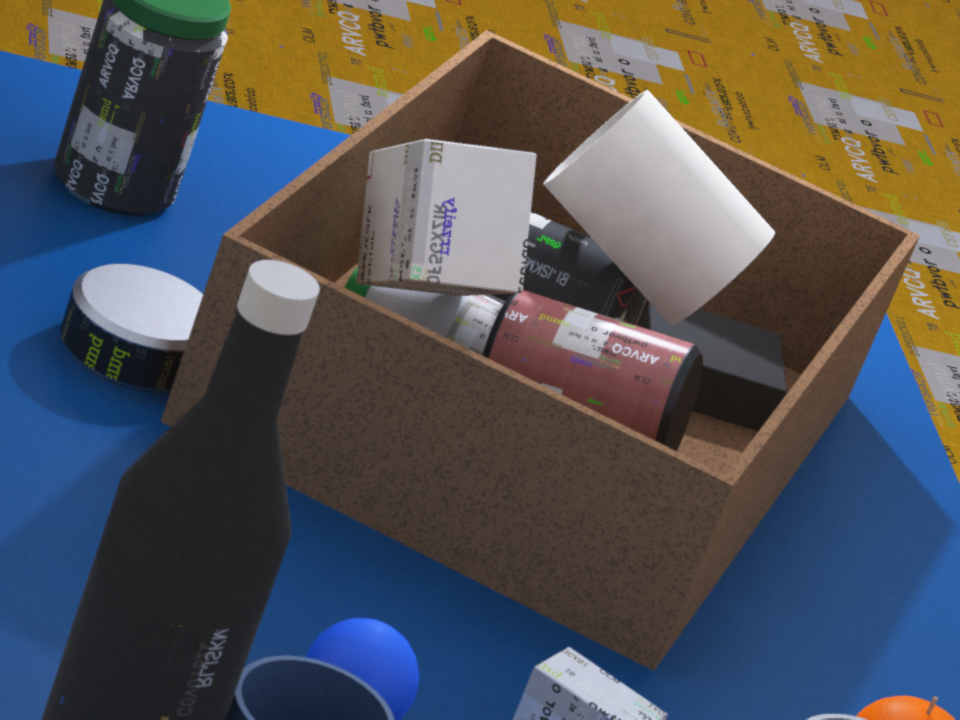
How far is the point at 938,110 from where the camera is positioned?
470.2 centimetres

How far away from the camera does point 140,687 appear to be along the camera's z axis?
58.14 inches

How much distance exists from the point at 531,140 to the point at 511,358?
0.327m

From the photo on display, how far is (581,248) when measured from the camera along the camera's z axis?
204.3 centimetres

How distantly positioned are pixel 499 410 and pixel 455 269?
9.3cm

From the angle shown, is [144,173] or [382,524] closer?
[382,524]

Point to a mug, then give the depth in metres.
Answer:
[660, 208], 1.972 metres

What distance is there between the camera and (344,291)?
1.828m

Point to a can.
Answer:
(600,363)

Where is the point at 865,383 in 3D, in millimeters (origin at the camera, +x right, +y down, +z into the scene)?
(244, 15, 2212)

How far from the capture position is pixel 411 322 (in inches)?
71.77

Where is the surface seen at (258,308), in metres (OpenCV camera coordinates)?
(-0.090, -0.021, 1.416)

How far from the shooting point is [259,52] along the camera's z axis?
4.155m

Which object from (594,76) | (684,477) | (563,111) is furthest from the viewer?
(594,76)

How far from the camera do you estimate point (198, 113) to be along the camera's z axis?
2.066m

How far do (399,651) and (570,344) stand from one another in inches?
10.93

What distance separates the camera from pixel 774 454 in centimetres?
191.1

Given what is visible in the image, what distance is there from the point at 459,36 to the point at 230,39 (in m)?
0.357

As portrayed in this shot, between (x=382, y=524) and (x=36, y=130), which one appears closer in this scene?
(x=382, y=524)
